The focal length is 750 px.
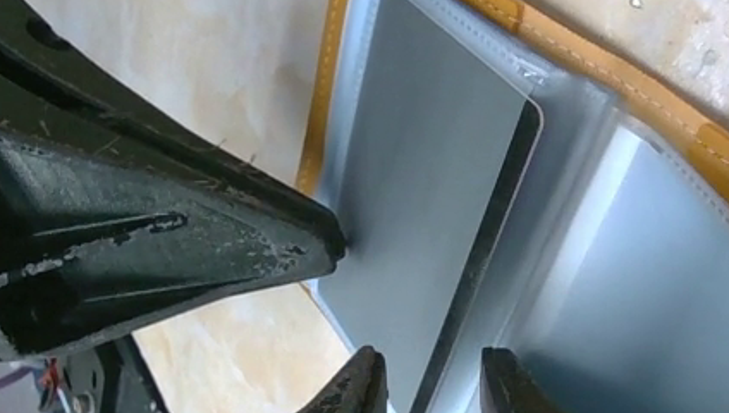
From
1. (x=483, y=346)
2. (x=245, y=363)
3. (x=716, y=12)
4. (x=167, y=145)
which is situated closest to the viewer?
(x=716, y=12)

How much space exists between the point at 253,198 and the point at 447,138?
48mm

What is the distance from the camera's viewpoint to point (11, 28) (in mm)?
173

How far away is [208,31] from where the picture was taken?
26.0 cm

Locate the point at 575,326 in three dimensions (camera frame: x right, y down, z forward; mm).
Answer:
(39, 22, 132)

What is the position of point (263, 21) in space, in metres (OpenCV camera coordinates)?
(-0.029, -0.054, 0.229)

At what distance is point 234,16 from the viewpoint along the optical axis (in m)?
0.24

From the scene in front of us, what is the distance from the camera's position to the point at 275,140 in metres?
0.23

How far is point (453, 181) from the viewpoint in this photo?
0.15 metres

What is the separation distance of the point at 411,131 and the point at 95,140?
0.07 meters

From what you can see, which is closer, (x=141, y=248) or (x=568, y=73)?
(x=568, y=73)

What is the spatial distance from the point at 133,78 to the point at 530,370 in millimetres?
237

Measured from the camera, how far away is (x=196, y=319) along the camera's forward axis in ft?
0.97

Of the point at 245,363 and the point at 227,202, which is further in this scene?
the point at 245,363

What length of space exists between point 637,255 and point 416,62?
6.4 cm

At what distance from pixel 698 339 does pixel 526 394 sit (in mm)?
29

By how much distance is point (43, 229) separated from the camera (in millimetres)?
181

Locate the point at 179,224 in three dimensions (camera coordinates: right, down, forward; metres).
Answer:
(-0.041, 0.004, 0.175)

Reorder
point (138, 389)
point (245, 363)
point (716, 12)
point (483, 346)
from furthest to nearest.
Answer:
point (138, 389) > point (245, 363) > point (483, 346) > point (716, 12)

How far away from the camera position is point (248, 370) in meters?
0.26

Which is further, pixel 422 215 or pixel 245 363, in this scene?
pixel 245 363

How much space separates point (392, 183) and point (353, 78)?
28mm

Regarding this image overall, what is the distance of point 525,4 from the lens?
0.461 ft
